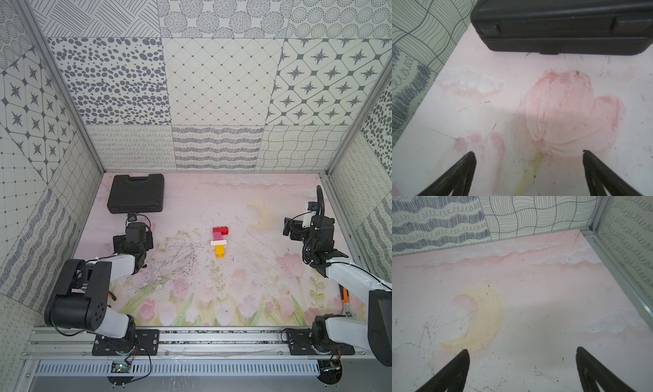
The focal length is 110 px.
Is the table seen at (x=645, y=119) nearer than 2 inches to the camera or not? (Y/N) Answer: N
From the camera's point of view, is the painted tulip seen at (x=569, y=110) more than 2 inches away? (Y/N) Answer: Y
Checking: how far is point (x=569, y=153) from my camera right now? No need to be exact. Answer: 5 inches
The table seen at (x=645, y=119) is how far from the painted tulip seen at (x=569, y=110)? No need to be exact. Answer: 3 inches
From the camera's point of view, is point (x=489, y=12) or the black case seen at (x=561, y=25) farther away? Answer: Point (x=489, y=12)
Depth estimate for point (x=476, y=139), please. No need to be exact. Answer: 6 inches
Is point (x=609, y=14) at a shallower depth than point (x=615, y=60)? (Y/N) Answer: Y
